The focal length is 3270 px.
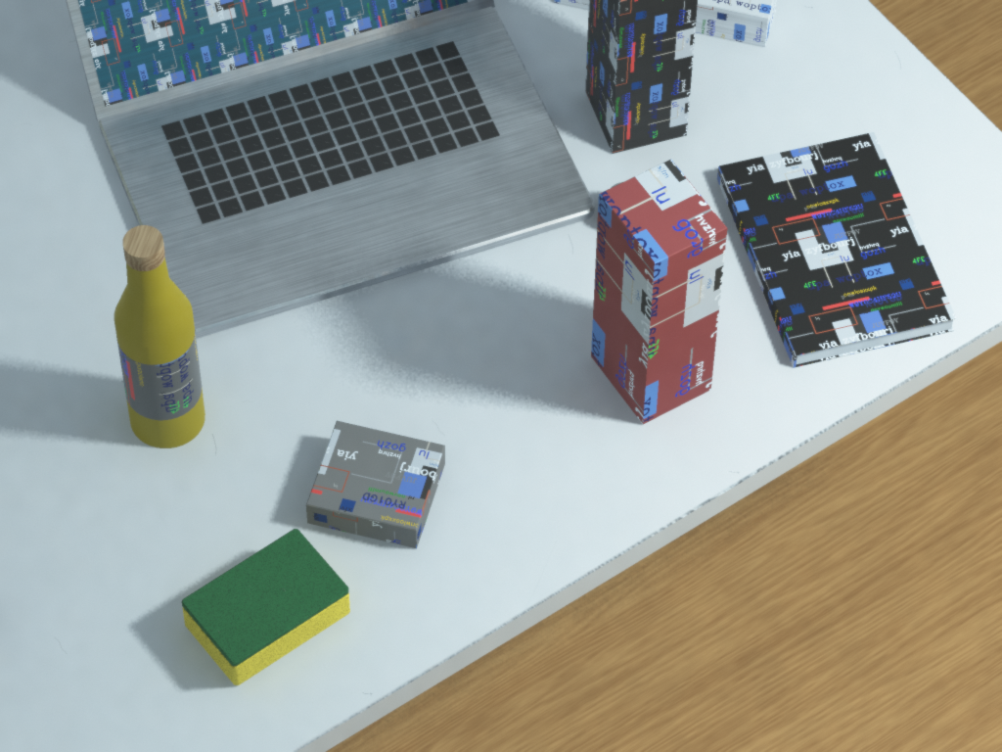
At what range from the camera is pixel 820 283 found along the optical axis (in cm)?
266.1

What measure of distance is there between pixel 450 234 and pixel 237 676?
44.7cm

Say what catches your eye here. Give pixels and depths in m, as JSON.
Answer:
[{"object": "bottle", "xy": [158, 347], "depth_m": 2.474}]

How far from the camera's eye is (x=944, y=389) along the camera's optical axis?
11.023 feet

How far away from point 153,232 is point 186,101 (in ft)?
1.24

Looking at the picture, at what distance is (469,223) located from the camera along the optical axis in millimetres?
2701

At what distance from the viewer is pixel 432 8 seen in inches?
111.04

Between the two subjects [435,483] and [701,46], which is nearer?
[435,483]

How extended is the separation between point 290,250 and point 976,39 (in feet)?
3.96

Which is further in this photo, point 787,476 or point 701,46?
point 787,476

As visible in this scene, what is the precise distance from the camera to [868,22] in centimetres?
284.5

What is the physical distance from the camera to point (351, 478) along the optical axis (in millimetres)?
2539

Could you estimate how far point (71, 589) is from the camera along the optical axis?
8.242ft

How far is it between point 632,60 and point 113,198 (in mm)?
448

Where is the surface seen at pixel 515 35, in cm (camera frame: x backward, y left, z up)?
(-283.4, -1.2, 29.4)

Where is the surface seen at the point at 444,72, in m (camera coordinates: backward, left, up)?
(-2.793, 0.048, 0.258)

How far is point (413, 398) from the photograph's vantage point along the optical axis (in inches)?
102.98
